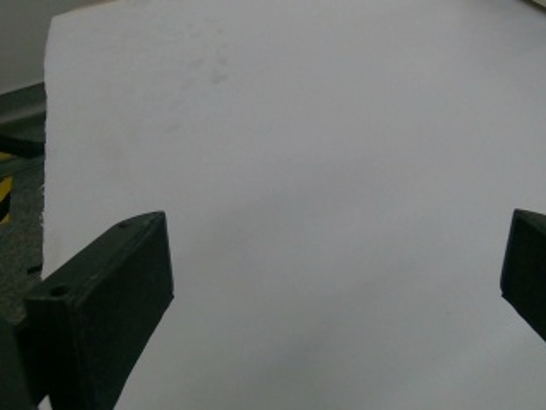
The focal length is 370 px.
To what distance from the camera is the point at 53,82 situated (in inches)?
11.63

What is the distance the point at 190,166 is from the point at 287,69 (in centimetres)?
10.8

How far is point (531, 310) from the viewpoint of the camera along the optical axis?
8.2cm

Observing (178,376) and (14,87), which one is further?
(14,87)

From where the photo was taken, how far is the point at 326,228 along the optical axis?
0.596 ft

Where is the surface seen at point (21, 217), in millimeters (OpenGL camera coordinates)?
(-711, -36, -1088)

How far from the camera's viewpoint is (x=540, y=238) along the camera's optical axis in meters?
0.079

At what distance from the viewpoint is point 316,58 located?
273 mm

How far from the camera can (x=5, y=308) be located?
920mm

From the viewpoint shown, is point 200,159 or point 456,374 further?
point 200,159

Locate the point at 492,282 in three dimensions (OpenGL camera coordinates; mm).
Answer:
(94, -33, -153)

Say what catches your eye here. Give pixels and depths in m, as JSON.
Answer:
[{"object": "yellow-black marker", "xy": [0, 199], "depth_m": 1.142}]

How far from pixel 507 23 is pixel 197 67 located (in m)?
0.241

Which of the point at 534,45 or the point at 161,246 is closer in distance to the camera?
the point at 161,246

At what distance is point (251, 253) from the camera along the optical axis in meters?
0.179

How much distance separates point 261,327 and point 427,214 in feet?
0.315

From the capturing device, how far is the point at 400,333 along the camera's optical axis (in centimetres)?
14.6

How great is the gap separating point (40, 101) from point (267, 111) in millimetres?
1417
